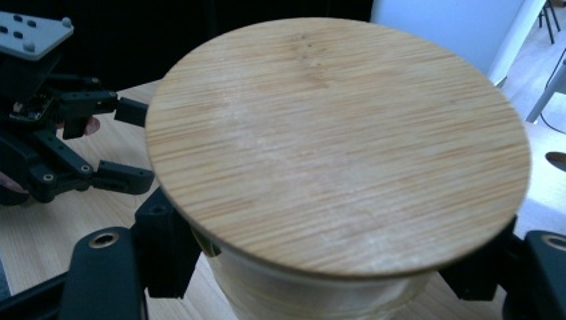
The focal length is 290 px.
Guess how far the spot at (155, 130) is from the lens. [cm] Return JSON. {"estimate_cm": 7.1}
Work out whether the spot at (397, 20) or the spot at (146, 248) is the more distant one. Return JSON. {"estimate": "spot at (397, 20)"}
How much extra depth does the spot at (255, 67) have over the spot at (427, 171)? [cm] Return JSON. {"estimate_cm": 2.4}
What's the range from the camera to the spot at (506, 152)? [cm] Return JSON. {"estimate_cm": 7.0}
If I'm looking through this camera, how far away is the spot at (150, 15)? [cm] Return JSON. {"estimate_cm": 110.2}
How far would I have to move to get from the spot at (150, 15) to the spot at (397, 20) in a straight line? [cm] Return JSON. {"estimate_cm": 134.4}
